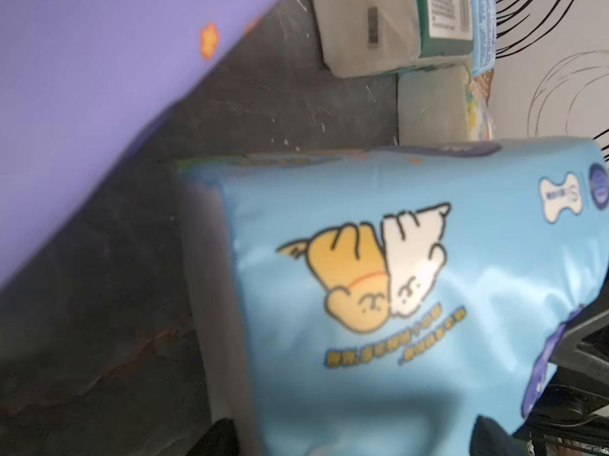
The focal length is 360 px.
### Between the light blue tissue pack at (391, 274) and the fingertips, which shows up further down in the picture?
the fingertips

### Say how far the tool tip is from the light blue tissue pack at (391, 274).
4.4 cm

